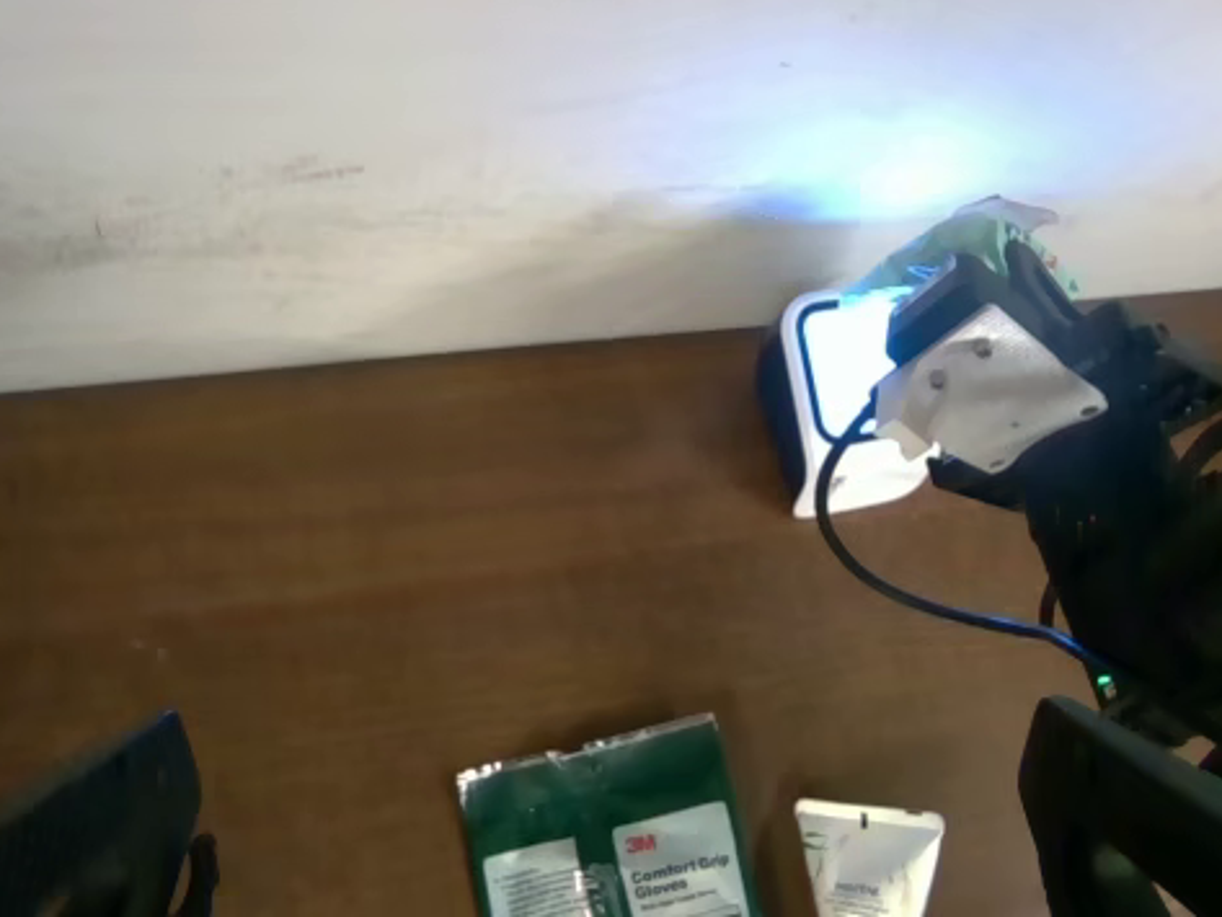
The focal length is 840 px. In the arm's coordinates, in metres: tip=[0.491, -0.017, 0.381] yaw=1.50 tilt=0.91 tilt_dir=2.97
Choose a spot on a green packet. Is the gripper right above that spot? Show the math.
Green packet: pixel (603, 825)
Going straight down, the gripper lands at: (524, 831)
Error right in the picture ~ 0.040 m
Error up in the picture ~ 0.004 m
Picture right, in the arm's axes = (cos(yaw), sin(yaw)) = (cos(1.50), sin(1.50)) = (0.071, 0.997)
Picture up, in the arm's axes = (-sin(yaw), cos(yaw)) = (-0.997, 0.071)
Move = error right * picture right + error up * picture up = 0.040 * (0.071, 0.997) + 0.004 * (-0.997, 0.071) = (-0.001, 0.040) m
Target = tip + move = (0.491, -0.017) + (-0.001, 0.040) = (0.490, 0.023) m
Length of the move = sqrt((-0.001)**2 + 0.040**2) = 0.040 m
Lined up (within 0.02 m)? 0.040 >= 0.02, so no
